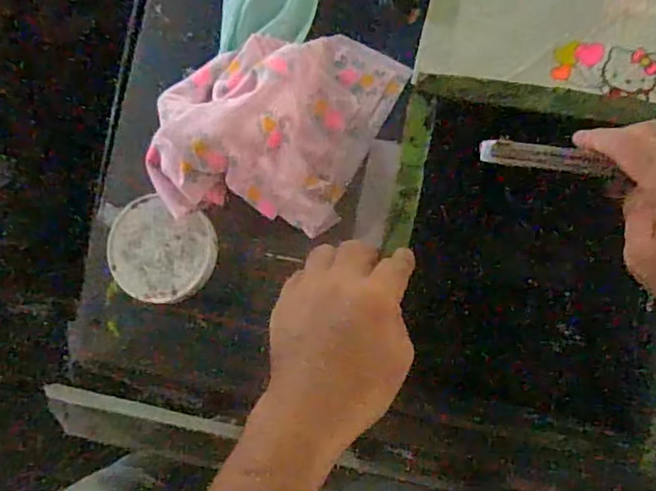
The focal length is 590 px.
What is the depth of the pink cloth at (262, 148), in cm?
47.5
